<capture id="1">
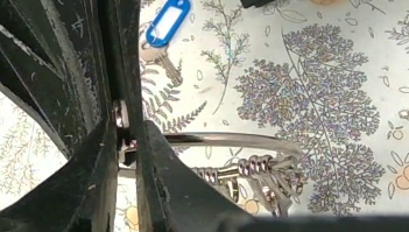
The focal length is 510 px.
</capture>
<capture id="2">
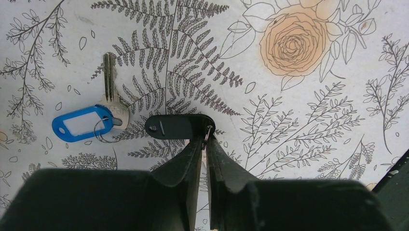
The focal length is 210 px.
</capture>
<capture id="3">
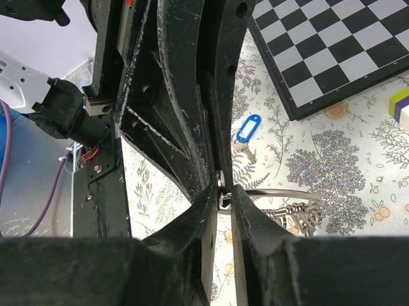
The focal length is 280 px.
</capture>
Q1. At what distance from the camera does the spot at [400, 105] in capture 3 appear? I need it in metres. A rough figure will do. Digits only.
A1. 0.28

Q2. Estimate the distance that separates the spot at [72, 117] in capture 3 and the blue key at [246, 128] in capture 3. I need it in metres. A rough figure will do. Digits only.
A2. 0.30

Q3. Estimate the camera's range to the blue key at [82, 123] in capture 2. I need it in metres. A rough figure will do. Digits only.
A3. 0.15

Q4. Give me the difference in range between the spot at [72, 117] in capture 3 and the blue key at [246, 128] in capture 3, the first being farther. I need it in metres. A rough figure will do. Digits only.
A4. 0.08

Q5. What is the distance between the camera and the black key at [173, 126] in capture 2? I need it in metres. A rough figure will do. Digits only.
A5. 0.14

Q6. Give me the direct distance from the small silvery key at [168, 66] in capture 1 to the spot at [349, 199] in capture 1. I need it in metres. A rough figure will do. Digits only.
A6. 0.16

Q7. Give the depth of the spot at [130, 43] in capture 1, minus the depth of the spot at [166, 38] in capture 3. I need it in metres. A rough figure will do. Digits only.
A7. 0.03

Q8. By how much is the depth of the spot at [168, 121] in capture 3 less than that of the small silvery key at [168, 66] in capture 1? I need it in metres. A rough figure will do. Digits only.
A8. 0.23

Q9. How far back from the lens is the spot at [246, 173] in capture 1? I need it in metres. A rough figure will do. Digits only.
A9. 0.34

